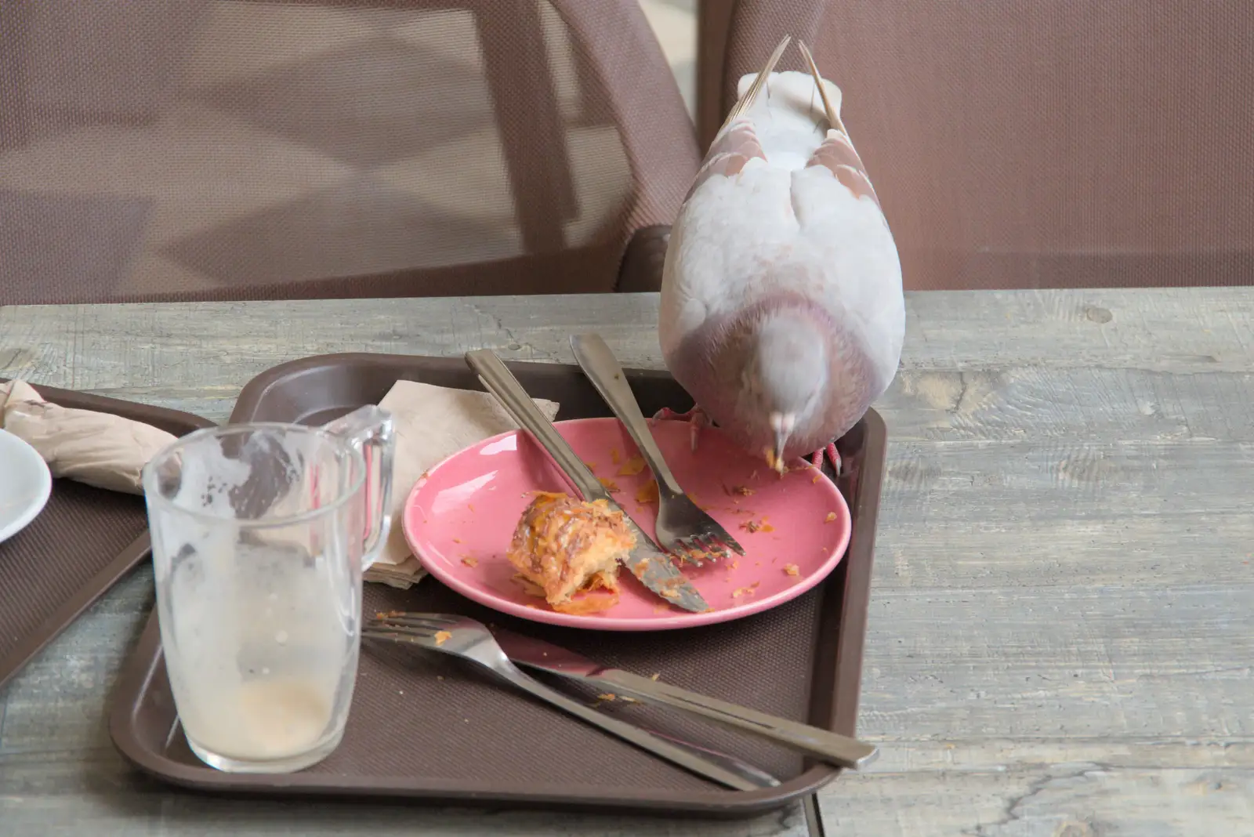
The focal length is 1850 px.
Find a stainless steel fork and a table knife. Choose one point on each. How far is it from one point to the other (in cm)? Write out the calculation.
Stainless steel fork: pixel (501, 665), depth ≈ 80.8 cm
Table knife: pixel (689, 699), depth ≈ 77.4 cm
Gap across the image ≈ 8.2 cm
Depth gap = 80.8 - 77.4 = 3.4 cm
Distance = sqrt(gap across the image^2 + depth gap^2) = sqrt(8.2^2 + 3.4^2) = 8.9 cm
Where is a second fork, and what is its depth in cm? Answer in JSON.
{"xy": [671, 495], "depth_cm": 95.3}
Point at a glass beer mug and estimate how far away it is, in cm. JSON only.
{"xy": [266, 581], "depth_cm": 72.1}
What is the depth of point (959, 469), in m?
1.010
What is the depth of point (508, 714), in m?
0.790
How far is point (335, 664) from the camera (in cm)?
74.5
